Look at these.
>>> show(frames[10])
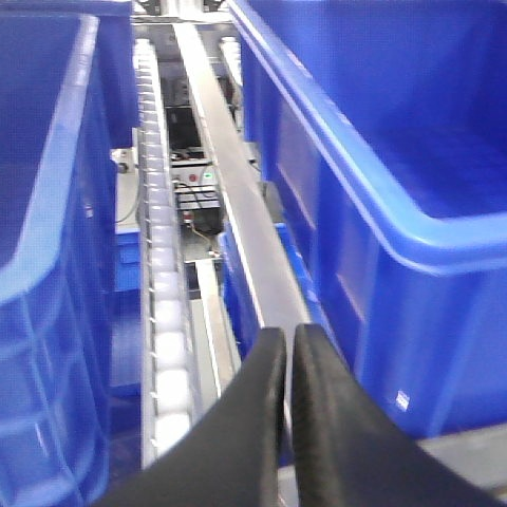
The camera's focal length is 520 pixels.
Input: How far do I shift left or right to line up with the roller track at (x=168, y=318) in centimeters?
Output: Should be 9.5 cm to the left.
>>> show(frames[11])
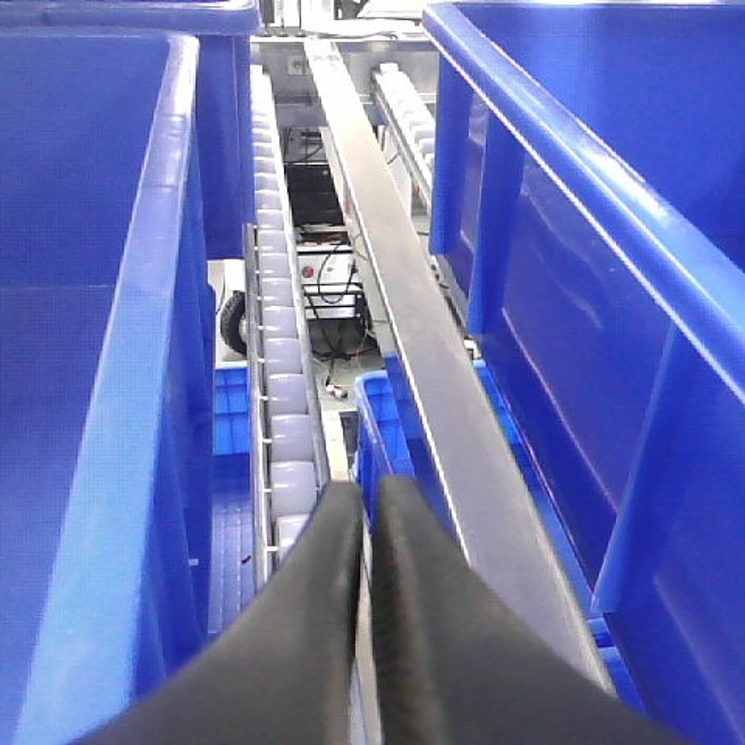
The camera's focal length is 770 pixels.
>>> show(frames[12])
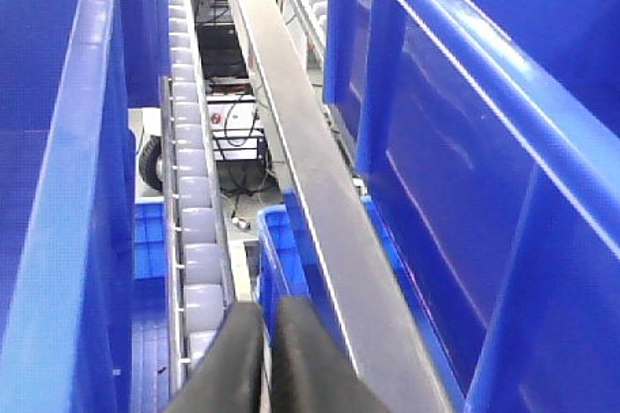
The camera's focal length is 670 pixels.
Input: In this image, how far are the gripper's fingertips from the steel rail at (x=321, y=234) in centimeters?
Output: 21.9 cm away.
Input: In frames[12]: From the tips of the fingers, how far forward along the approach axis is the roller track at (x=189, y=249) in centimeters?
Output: 27.9 cm forward.
